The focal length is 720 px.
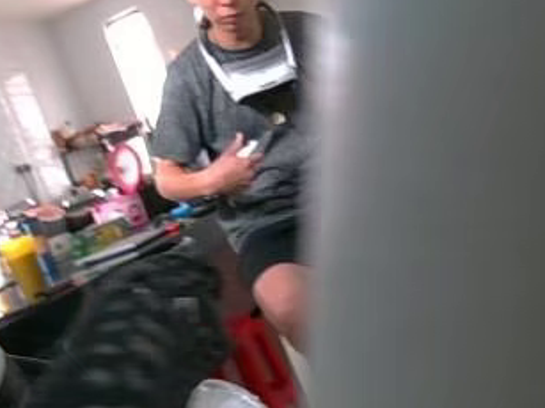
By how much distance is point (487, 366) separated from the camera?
3.05 inches

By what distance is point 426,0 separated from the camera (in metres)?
0.082

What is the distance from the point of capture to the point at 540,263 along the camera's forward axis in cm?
7.6

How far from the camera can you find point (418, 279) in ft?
0.269

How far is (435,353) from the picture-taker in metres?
0.080

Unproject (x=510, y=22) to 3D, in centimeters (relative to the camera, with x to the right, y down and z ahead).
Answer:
(2.6, -2.0, 7.8)

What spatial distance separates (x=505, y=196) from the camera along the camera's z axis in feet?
0.254

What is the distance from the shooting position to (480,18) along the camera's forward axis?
7.9 centimetres

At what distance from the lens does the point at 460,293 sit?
7.9 cm

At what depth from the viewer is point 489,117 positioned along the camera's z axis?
7.8 centimetres

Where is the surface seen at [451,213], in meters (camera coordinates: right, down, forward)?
(0.020, 0.001, 0.080)
